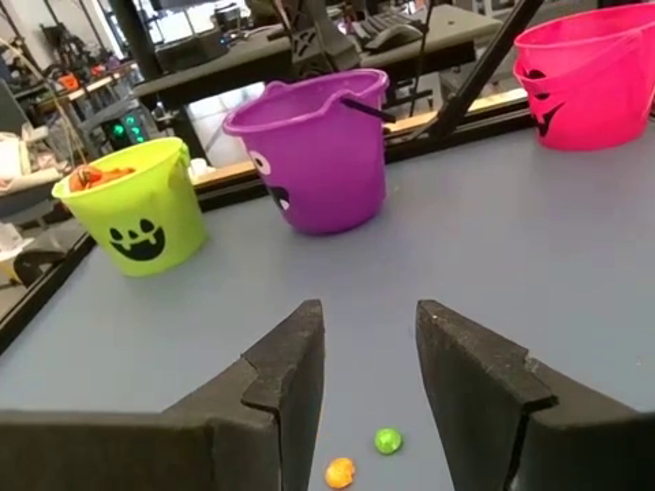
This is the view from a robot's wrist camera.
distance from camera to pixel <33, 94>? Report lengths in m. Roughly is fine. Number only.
3.60
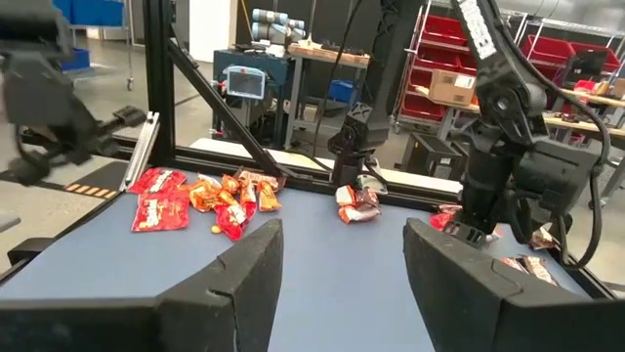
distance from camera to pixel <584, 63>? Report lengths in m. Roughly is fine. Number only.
3.55
